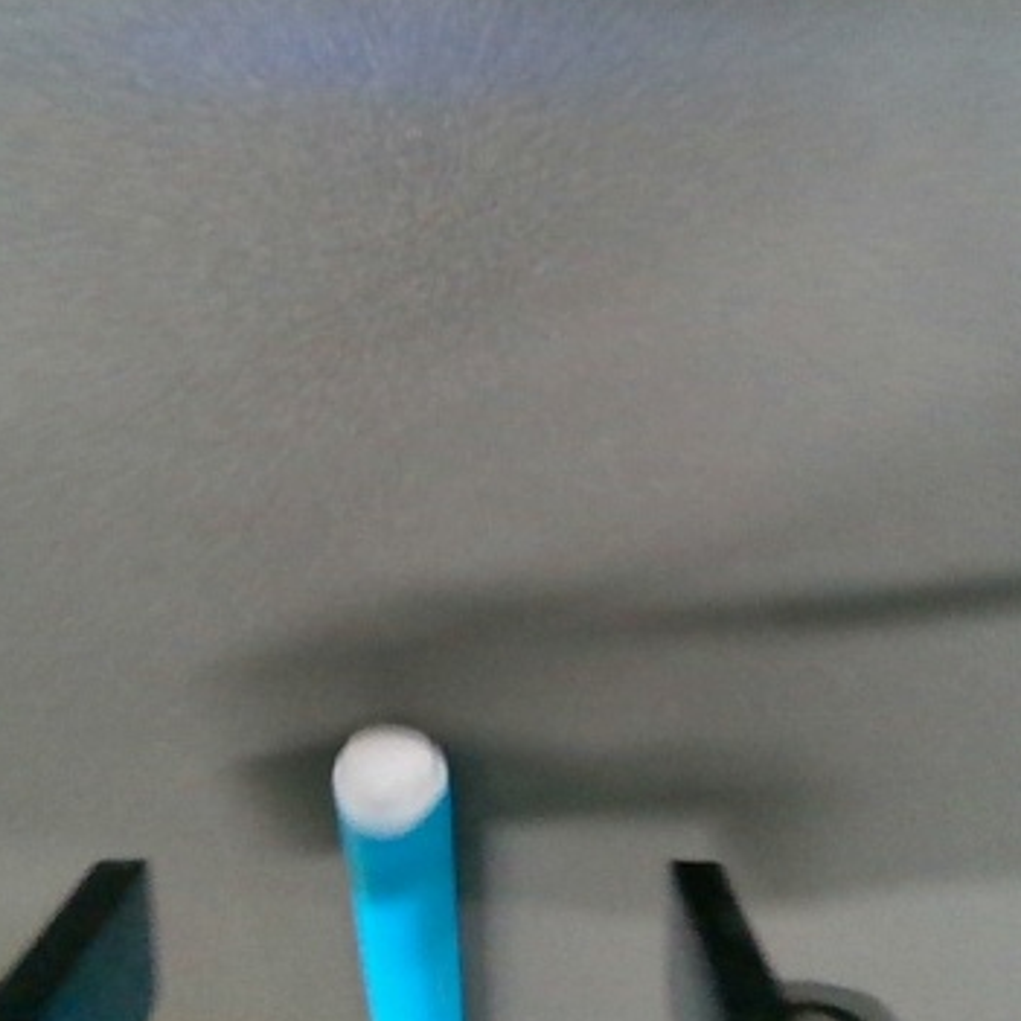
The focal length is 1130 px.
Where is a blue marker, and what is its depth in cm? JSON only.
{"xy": [388, 769], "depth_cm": 14.5}
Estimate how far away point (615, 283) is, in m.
0.108
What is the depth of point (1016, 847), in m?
0.145
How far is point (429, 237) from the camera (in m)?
0.108
